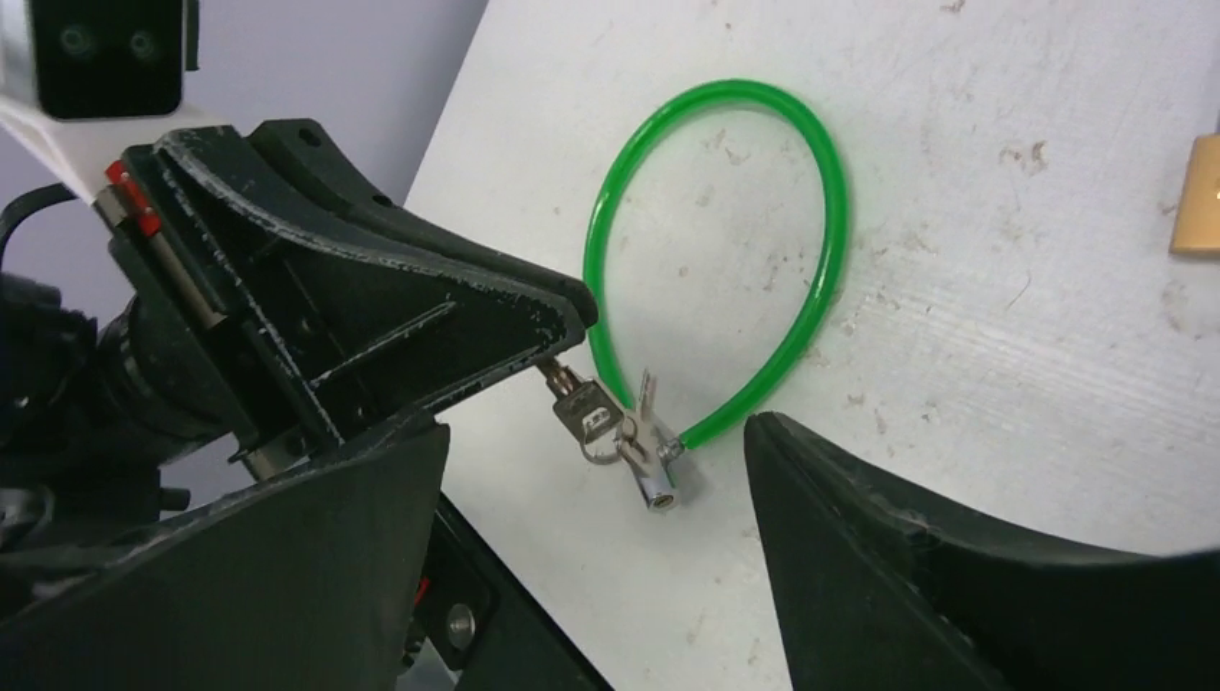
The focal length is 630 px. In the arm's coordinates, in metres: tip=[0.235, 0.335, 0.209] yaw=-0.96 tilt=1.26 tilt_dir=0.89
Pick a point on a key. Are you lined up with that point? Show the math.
Key: pixel (571, 402)
Where the gripper would land if it went straight down: (871, 473)
Offset right in the image: about -0.026 m
Offset up in the image: about 0.011 m
Image right, in the arm's axes = (cos(yaw), sin(yaw)) = (cos(-0.96), sin(-0.96)) = (0.574, -0.819)
Image up, in the arm's axes = (-sin(yaw), cos(yaw)) = (0.819, 0.574)
Move = offset right * image right + offset up * image up = -0.026 * (0.574, -0.819) + 0.011 * (0.819, 0.574) = (-0.006, 0.028) m
Target = tip + move = (0.235, 0.335) + (-0.006, 0.028) = (0.229, 0.363) m
Distance to move = sqrt((-0.006)^2 + 0.028^2) = 0.029 m
Lined up (within 0.02 m)? 0.029 >= 0.02, so no
